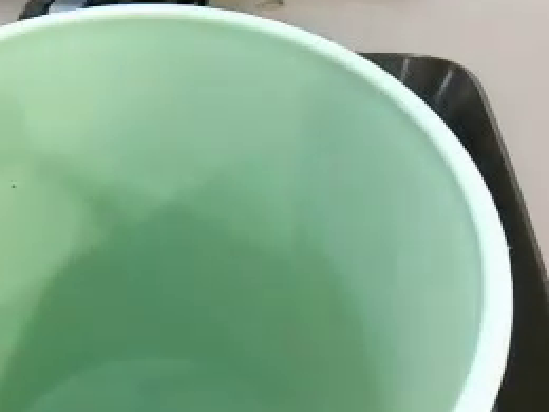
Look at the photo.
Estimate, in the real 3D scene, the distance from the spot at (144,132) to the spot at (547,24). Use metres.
I get 0.354 metres.

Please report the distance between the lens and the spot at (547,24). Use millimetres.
That's 419 millimetres.

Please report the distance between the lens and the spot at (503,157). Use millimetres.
Somewhere near 291 millimetres.

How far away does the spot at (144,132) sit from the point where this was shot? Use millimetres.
129 millimetres from the camera.

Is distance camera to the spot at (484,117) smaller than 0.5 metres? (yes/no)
yes

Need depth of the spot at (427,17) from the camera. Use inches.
Around 16.4 inches.

